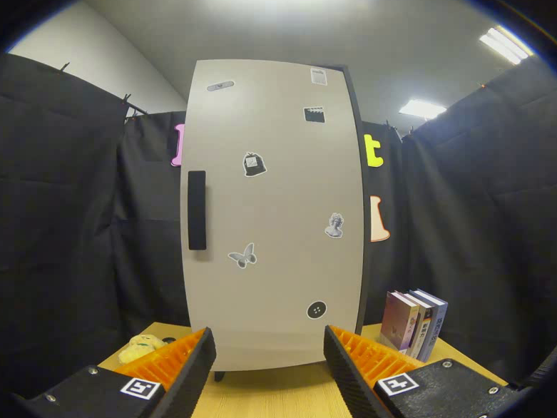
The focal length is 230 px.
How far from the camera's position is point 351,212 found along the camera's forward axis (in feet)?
1.104

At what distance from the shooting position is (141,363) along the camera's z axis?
70 millimetres

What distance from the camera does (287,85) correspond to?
1.085ft

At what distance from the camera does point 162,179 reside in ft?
3.057

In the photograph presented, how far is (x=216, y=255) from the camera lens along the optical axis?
29.1 centimetres

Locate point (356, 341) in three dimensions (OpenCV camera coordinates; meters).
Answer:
(0.046, 0.085, 0.105)

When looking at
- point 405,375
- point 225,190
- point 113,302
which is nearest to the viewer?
point 405,375

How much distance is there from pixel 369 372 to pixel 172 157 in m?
1.072

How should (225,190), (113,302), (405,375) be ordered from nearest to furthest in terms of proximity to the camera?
(405,375), (225,190), (113,302)

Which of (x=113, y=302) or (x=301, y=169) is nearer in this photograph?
(x=301, y=169)

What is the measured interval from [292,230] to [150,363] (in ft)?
0.860

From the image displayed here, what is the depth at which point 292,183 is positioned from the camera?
322 mm

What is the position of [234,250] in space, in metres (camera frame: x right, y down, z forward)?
(-0.058, 0.062, 0.297)

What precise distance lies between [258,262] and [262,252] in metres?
0.018

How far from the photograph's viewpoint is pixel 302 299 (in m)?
0.309

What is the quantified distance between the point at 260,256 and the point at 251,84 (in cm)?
30.8

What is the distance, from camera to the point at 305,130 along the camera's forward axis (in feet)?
1.088

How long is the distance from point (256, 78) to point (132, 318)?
120.2 centimetres

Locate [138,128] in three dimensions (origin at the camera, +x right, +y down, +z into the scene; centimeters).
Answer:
(-69.8, -48.3, 93.2)

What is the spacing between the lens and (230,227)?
0.982ft

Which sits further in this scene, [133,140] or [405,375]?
[133,140]

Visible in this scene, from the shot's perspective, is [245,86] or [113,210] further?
[113,210]

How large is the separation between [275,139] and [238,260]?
0.667 feet
